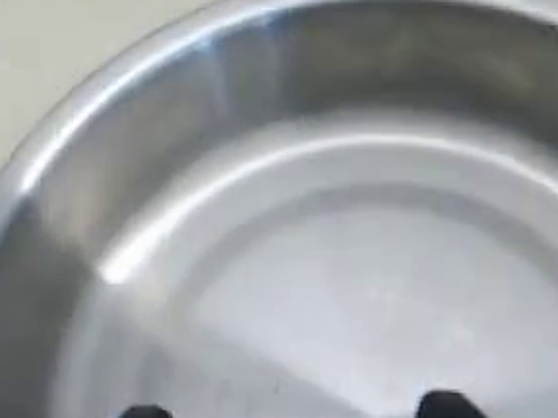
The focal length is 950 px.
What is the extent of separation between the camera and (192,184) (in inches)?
9.26

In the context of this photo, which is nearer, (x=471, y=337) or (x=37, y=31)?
(x=471, y=337)

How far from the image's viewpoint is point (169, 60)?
0.210 m

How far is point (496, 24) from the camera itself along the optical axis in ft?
0.681

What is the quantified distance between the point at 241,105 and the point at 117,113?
3.2 cm

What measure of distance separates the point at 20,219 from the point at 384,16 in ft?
0.298

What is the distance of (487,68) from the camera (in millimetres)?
217

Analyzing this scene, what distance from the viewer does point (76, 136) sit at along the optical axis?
205 millimetres

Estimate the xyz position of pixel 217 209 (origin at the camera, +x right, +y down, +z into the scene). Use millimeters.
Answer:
(-15, 0, 237)

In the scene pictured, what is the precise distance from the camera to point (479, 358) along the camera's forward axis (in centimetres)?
22.0

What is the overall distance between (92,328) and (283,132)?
6.7cm

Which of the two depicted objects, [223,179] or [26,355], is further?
[223,179]

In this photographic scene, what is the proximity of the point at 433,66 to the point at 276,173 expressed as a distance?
46mm

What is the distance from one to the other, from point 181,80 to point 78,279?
0.053 meters

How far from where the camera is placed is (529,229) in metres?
0.227

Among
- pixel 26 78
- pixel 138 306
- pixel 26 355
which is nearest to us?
pixel 26 355

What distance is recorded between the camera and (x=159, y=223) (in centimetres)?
23.4

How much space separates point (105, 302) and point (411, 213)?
0.254ft

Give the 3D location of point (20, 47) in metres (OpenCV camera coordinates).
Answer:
(-0.072, -0.045, 0.265)

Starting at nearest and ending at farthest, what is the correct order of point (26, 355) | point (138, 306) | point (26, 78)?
point (26, 355), point (138, 306), point (26, 78)

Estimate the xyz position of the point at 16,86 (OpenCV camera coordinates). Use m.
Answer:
(-0.072, -0.033, 0.261)

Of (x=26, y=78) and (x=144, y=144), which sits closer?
(x=144, y=144)

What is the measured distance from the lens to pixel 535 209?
0.228m
